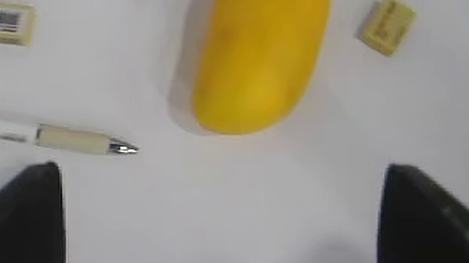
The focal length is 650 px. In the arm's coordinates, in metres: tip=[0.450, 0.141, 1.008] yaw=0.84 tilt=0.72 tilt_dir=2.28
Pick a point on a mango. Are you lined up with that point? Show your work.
Mango: pixel (262, 38)
Going straight down, the gripper lands at: (161, 257)
Error right in the image ≈ 0.047 m
Error up in the image ≈ 0.108 m
Image right, in the arm's axes = (cos(yaw), sin(yaw)) = (cos(0.84), sin(0.84)) = (0.667, 0.745)
Image up, in the arm's axes = (-sin(yaw), cos(yaw)) = (-0.745, 0.667)
Move = error right × image right + error up × image up = 0.047 × (0.667, 0.745) + 0.108 × (-0.745, 0.667) = (-0.049, 0.107) m
Target = tip + move = (0.450, 0.141) + (-0.049, 0.107) = (0.401, 0.248) m
Length of the move = √((-0.049)² + 0.107²) = 0.118 m
Lined up (within 0.02 m)? 0.118 ≥ 0.02, so no
